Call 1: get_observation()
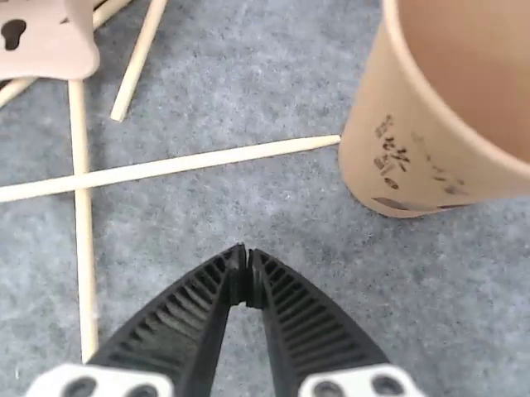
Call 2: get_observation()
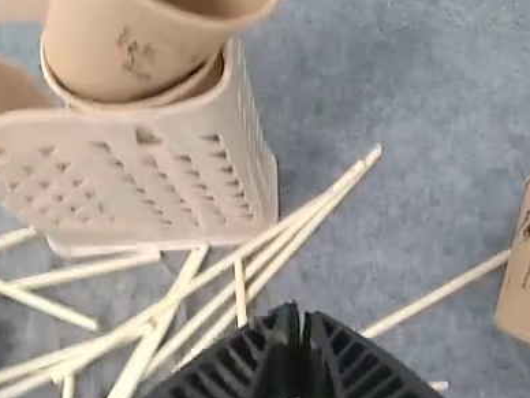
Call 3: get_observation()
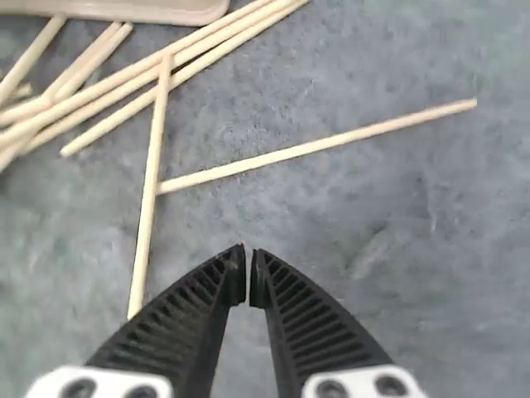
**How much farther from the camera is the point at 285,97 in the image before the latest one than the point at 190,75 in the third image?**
23.3 centimetres.

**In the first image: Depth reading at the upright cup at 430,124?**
7.8 centimetres.

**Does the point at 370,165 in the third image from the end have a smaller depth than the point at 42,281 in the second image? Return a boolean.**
True

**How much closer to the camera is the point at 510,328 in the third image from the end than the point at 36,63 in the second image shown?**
33.5 centimetres.

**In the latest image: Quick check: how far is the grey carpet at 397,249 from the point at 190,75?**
14.9 centimetres.

